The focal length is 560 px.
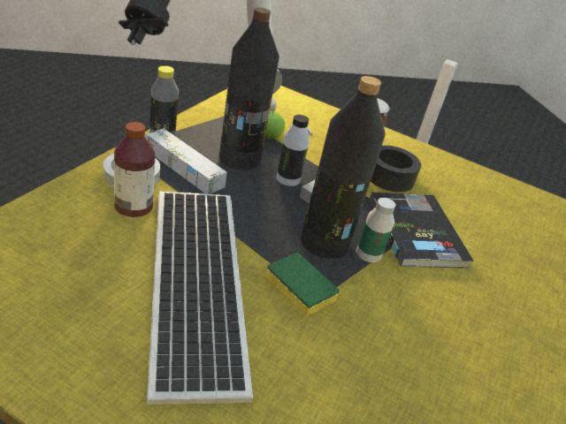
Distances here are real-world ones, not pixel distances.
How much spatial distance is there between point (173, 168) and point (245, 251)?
26.0 centimetres

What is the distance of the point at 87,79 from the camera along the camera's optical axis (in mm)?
3039

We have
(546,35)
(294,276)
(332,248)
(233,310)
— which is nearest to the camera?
(233,310)

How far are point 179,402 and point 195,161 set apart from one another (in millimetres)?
508

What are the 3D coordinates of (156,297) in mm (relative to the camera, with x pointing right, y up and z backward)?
(-182, -123, -813)

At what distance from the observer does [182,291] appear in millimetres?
830

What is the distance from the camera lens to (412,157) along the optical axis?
1.218m

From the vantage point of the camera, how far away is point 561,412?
2.603 feet

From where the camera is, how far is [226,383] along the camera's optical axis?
71.3 centimetres

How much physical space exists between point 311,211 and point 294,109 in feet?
1.770

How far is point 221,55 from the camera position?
349.0cm

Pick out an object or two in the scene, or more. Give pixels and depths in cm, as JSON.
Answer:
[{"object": "keyboard", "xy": [197, 305], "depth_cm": 81.0}, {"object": "book", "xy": [424, 233], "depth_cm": 104.9}]

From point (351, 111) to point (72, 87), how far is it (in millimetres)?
2481

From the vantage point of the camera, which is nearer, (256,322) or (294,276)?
(256,322)

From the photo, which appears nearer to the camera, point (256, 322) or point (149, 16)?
point (256, 322)

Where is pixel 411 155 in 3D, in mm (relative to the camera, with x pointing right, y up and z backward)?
(280, 122, -1224)

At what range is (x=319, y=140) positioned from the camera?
130.7cm

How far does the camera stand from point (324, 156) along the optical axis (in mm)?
886
